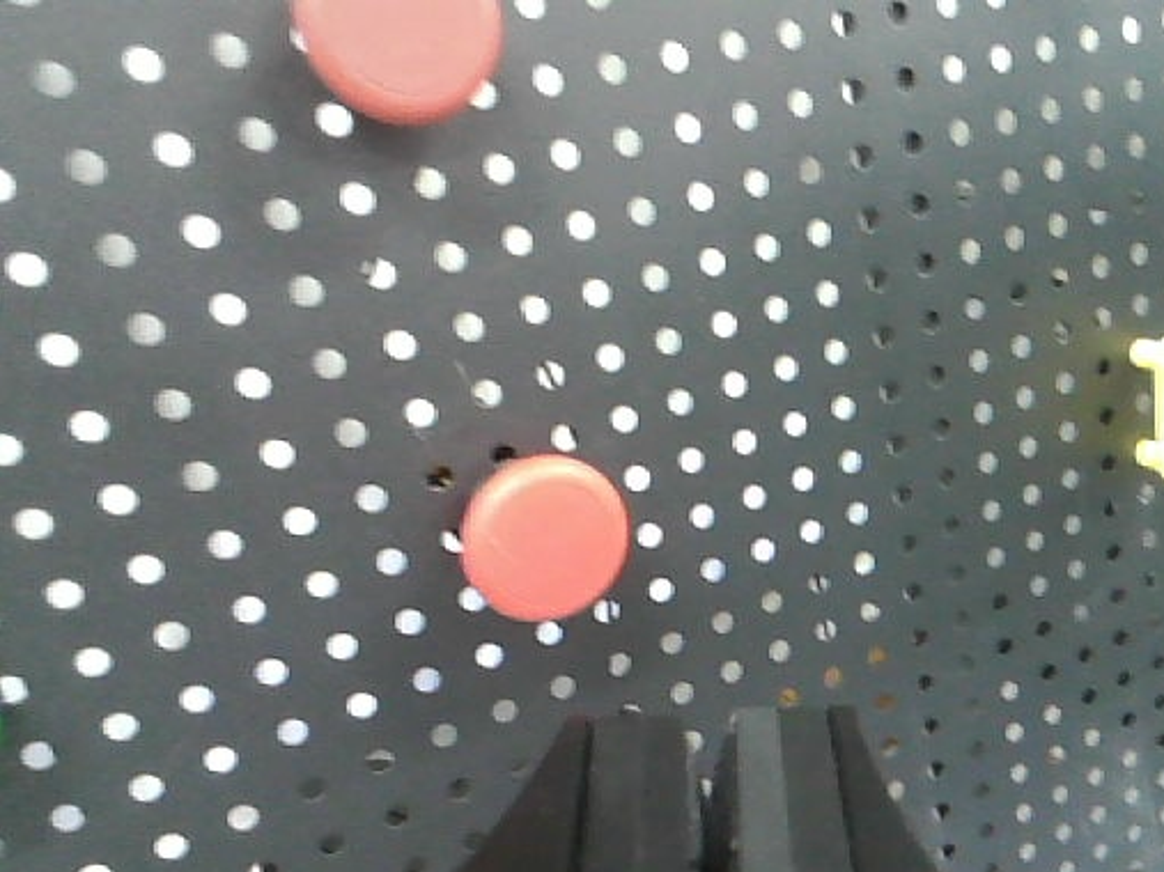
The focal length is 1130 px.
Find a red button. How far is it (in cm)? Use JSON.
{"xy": [407, 63], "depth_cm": 21.4}
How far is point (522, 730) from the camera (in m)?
0.287
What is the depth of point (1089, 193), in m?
0.328
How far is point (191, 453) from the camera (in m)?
0.233
